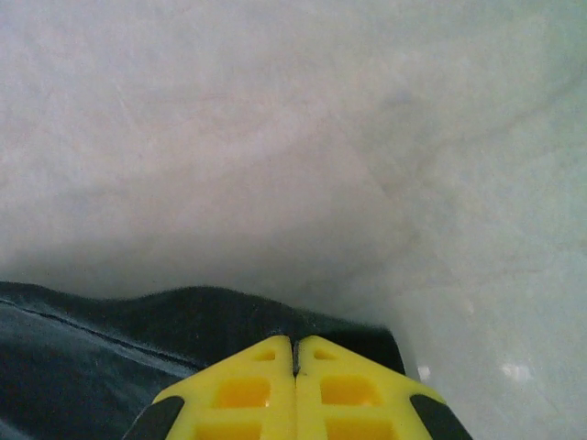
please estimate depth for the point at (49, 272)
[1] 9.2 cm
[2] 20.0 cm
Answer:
2
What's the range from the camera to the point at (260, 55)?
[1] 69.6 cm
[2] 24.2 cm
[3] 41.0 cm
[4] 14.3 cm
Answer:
4
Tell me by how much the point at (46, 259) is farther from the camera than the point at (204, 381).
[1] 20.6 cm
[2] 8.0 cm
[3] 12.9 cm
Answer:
3
